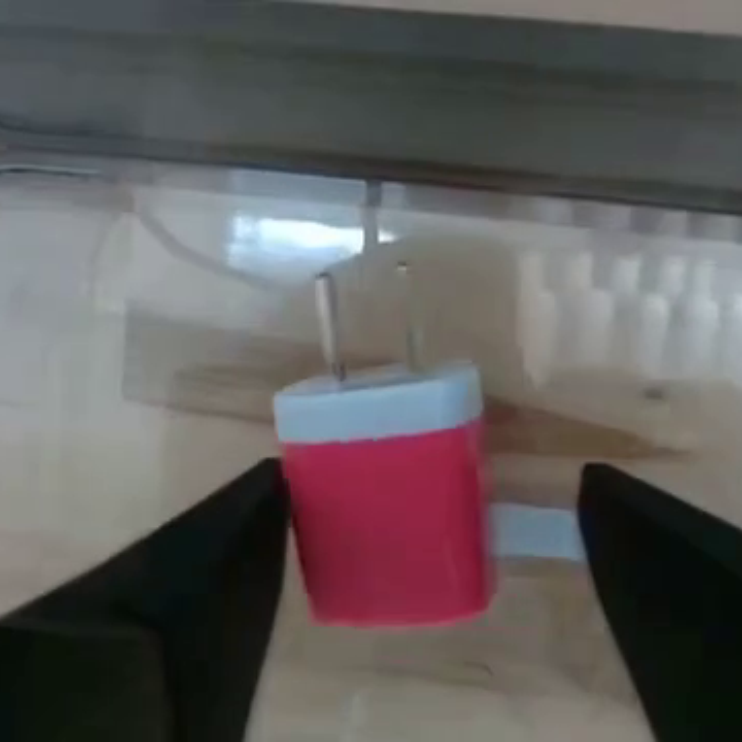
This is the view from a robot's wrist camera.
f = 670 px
Question: Work out how far the red plug at <388, 491> is from the camera's viewpoint.
Answer: 94 millimeters

Question: What is the lateral distance, with direction, from the gripper tips to the red plug at <388, 491>?
Answer: 8 millimeters to the left

